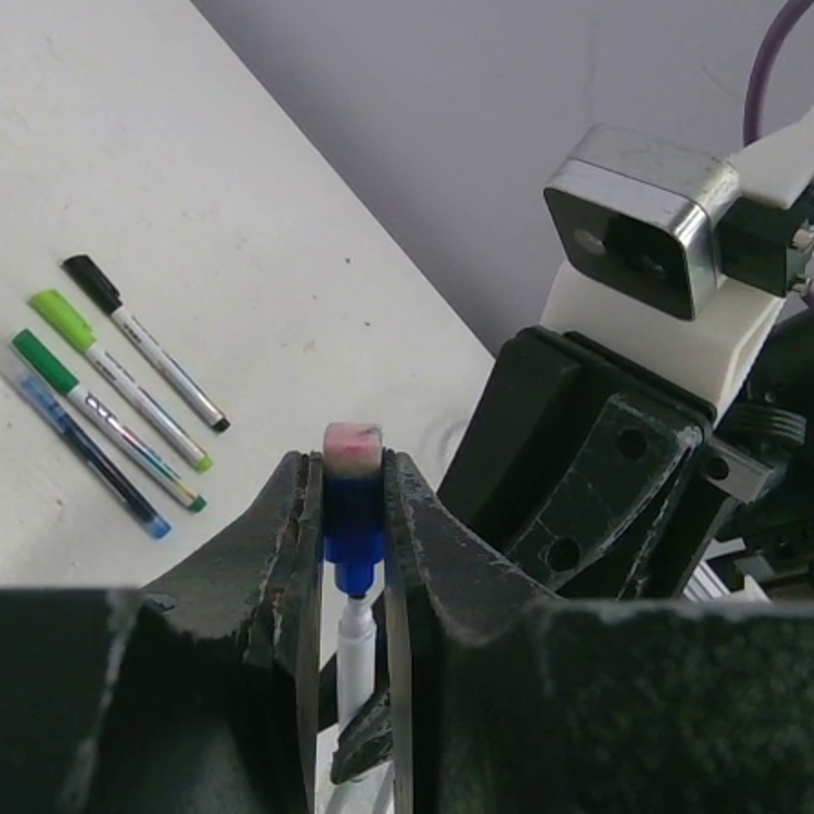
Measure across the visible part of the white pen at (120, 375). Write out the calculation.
Real span ≈ 14.0 cm
Edges: (38, 293), (212, 466)
Apparent span = √((212 − 38)² + (466 − 293)²) = 245 px
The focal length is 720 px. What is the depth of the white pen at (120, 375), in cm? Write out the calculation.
Depth = focal length × real span ÷ apparent span = 720 × 14.0 ÷ 245 = 41.1 cm
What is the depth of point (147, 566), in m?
0.39
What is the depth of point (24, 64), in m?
0.48
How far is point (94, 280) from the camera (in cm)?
43.2
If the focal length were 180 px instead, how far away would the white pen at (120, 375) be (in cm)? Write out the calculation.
Depth = focal length × real span ÷ apparent span = 180 × 14.0 ÷ 245 = 10.3 cm
